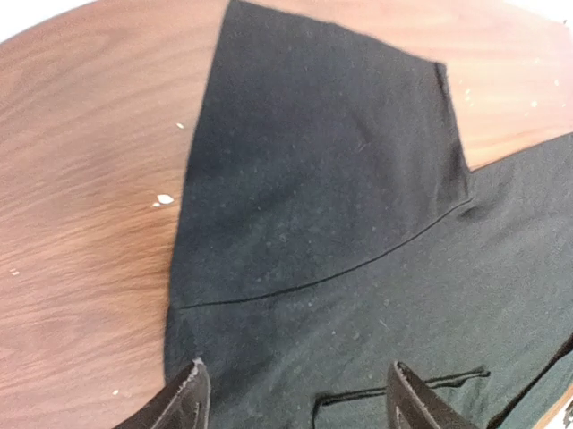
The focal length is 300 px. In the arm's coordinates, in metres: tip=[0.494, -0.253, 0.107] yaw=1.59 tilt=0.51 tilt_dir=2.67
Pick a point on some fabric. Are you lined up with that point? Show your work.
Fabric: at (343, 246)
Where the gripper would land: (257, 308)
Offset right in the picture ≈ 0.058 m
Offset up in the picture ≈ 0.041 m
Picture right, in the arm's axes = (cos(yaw), sin(yaw)) = (cos(1.59), sin(1.59)) = (-0.019, 1.000)
Picture up, in the arm's axes = (-sin(yaw), cos(yaw)) = (-1.000, -0.019)
Move = offset right × picture right + offset up × picture up = 0.058 × (-0.019, 1.000) + 0.041 × (-1.000, -0.019) = (-0.042, 0.057) m
Goal = tip + move = (0.494, -0.253) + (-0.042, 0.057) = (0.452, -0.196) m
Distance to move = √((-0.042)² + 0.057²) = 0.071 m
Lined up (within 0.02 m)? 0.071 ≥ 0.02, so no
